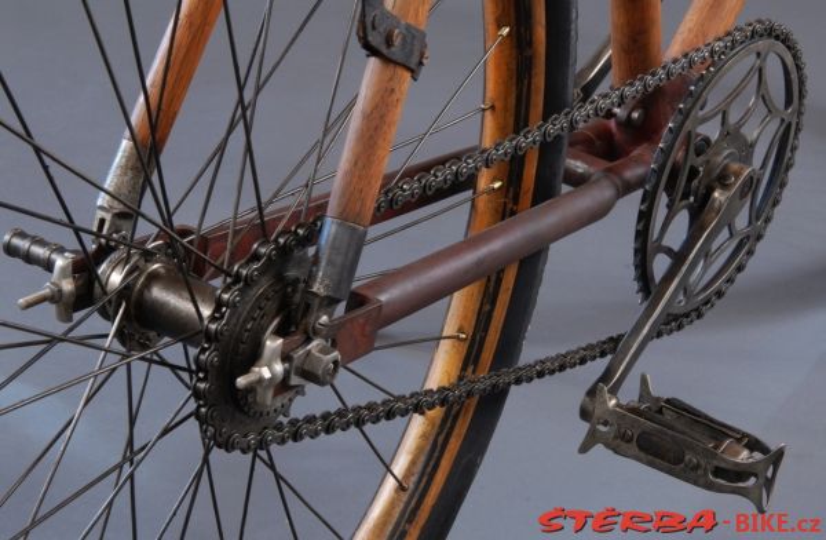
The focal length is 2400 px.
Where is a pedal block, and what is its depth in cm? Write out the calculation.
Location: (684, 444)
Edges: (594, 411), (775, 477)
Apparent size = √((775 − 594)² + (477 − 411)²) = 193 px
Physical size ≈ 9.1 cm
Depth = focal length × physical size ÷ apparent size = 2400 × 9.1 ÷ 193 = 113.2 cm
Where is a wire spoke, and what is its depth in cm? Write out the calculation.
Location: (75, 419)
Edges: (30, 524), (124, 303)
Apparent size = √((124 − 30)² + (524 − 303)²) = 240 px
Physical size ≈ 10.4 cm
Depth = focal length × physical size ÷ apparent size = 2400 × 10.4 ÷ 240 = 104.0 cm
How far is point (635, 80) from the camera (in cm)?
115.5
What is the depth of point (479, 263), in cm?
106.5
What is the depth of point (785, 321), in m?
1.495
